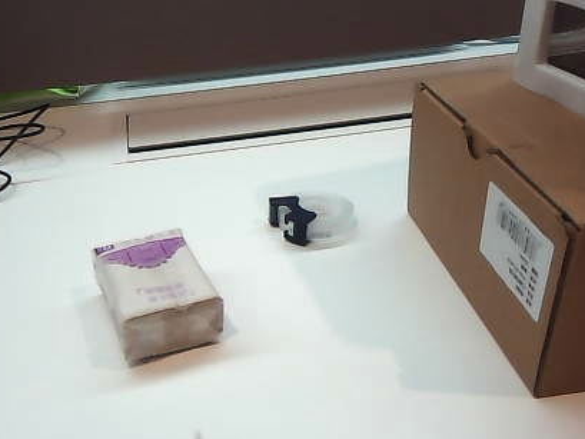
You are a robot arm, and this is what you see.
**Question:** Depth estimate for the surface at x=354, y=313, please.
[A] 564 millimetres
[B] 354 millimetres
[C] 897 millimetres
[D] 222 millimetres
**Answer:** B

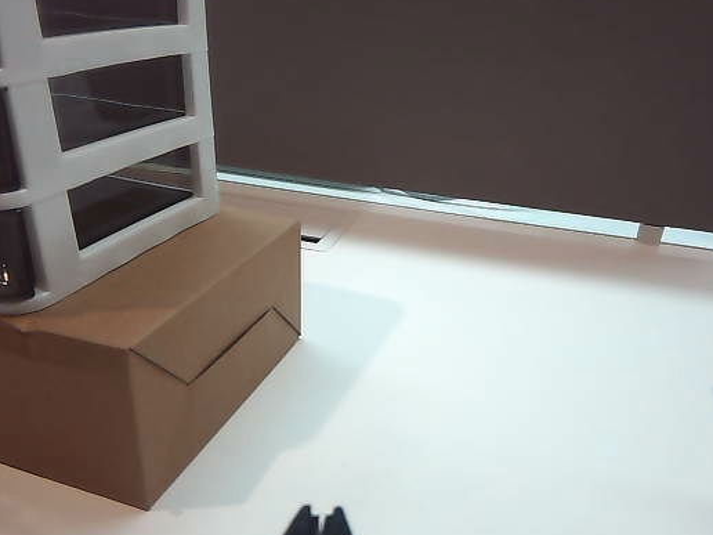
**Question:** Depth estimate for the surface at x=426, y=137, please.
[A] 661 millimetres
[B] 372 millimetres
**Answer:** A

